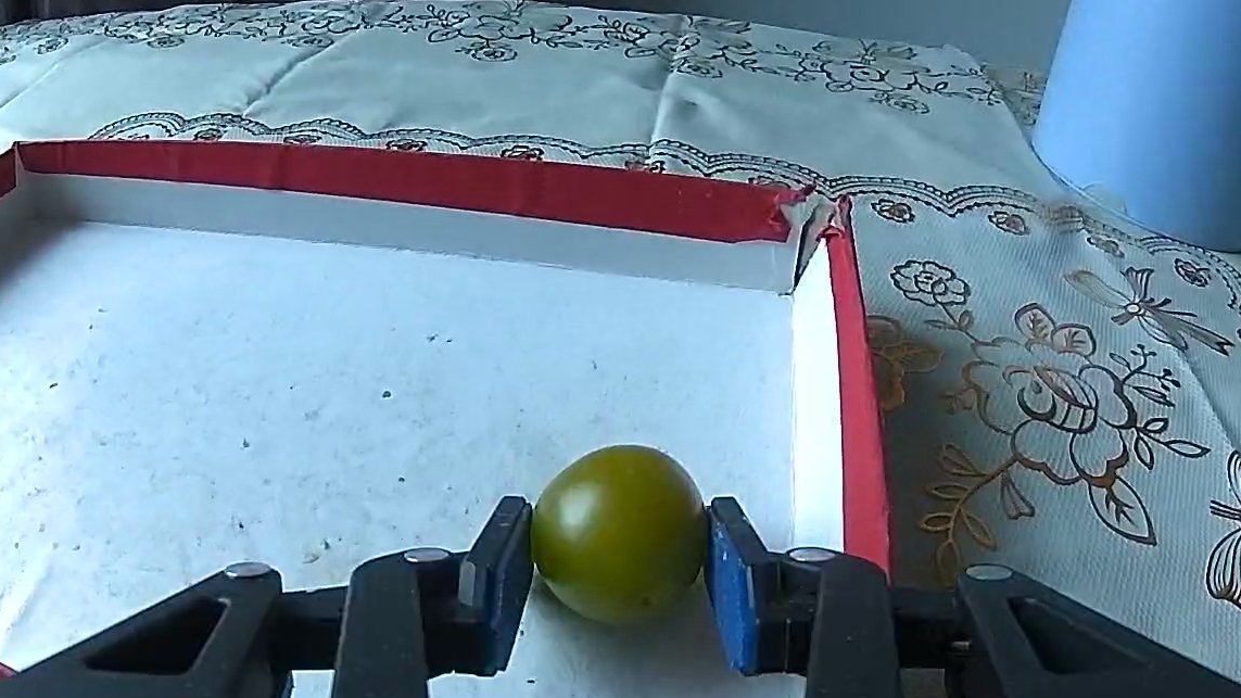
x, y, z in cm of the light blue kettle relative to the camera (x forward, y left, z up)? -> [29.2, -26.8, 13.1]
